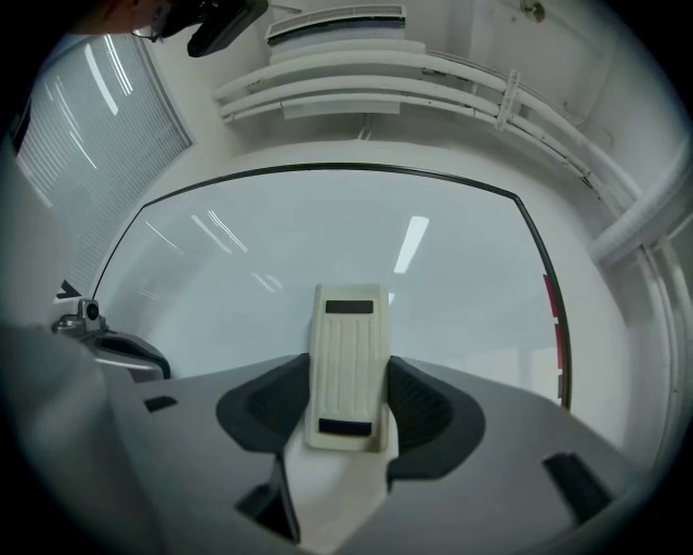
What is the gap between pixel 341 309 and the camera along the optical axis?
0.103m

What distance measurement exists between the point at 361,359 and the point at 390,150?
3.664 feet

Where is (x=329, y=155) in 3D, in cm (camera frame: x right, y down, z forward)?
(-10.6, -70.9, 83.3)

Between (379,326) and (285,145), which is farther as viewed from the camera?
(285,145)

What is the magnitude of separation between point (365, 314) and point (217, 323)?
0.138m

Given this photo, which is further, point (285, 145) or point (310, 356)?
point (285, 145)

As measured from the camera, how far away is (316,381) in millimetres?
92

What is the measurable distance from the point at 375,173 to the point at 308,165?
115 mm

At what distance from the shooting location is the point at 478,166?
738 mm

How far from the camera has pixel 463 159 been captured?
0.768 metres

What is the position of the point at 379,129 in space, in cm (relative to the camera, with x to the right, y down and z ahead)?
(24.7, -113.6, 100.6)

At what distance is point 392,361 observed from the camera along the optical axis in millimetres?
89

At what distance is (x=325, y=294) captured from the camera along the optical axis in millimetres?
107

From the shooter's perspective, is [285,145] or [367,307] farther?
[285,145]

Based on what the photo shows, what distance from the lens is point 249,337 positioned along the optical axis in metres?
0.122

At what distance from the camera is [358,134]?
0.968 meters

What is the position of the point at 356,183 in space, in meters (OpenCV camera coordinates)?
(0.013, -0.132, 0.216)

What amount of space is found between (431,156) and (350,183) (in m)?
0.943

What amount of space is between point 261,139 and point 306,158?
911 millimetres

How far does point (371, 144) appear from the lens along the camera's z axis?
0.873 meters

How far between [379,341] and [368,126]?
60.81 inches
